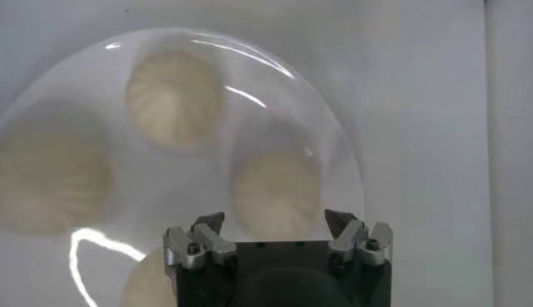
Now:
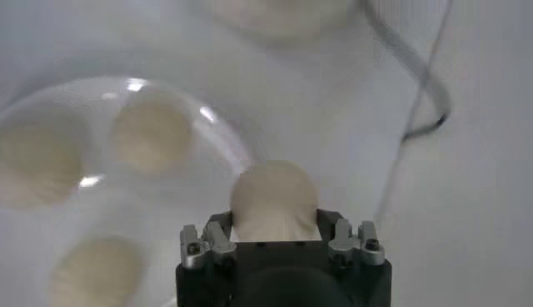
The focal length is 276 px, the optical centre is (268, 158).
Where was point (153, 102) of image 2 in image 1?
[165, 51]
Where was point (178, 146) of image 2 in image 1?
[216, 96]
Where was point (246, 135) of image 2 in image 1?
[292, 56]
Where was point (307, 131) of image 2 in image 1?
[363, 24]
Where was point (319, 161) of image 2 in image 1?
[393, 56]
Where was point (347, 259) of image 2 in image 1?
on the gripper
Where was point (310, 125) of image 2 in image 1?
[363, 16]
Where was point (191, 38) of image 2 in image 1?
out of view
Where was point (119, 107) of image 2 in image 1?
[128, 73]
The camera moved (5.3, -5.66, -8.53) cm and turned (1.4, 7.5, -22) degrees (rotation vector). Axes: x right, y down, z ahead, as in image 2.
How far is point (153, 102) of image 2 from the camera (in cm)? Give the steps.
In image 1: (165, 51)
Lens distortion: small
With the camera's turn undone = (165, 51) rotated by (-1.4, -7.5, 22) degrees = (173, 15)
Shift in y = 15 - 102 = -87 px
Pixels from centre = 15 - 158 = -143 px
Depth = (focal length * move down - pixels from centre * move ahead) / shift = (276 * (-5.66) - (-143) * (-8.53)) / (-87) = (-1562.16 - 1219.79) / (-87) = -2781.95 / (-87) = 32.0 cm
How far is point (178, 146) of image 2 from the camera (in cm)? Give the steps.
In image 1: (216, 96)
Lens distortion: small
With the camera's turn undone = (216, 96) rotated by (-1.4, -7.5, 22) degrees = (206, 79)
Shift in y = 79 - 146 = -67 px
Pixels from centre = 79 - 158 = -79 px
Depth = (focal length * move down - pixels from centre * move ahead) / shift = (276 * (-5.66) - (-79) * (-8.53)) / (-67) = (-1562.16 - 673.87) / (-67) = -2236.03 / (-67) = 33.4 cm
